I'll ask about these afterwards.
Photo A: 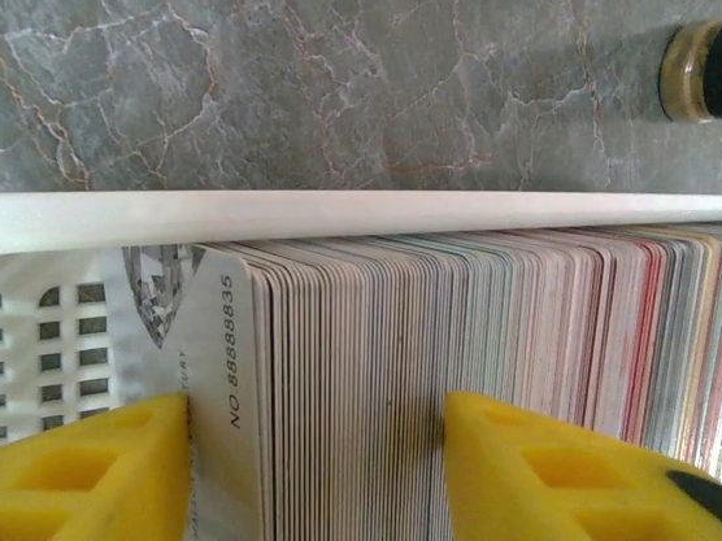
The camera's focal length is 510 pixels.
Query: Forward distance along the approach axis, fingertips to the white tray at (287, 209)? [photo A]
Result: 10 mm
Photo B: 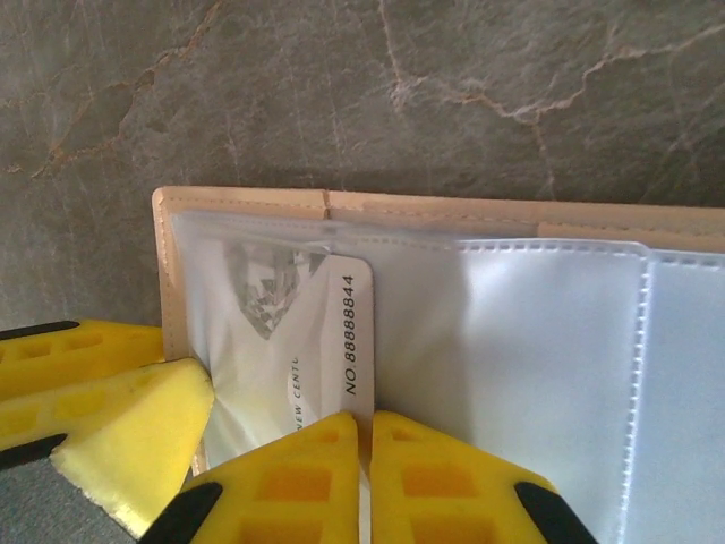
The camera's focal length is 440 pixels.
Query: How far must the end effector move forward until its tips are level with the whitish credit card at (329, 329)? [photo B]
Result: 9 mm
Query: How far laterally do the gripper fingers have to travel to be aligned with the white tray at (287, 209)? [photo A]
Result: left 6 mm
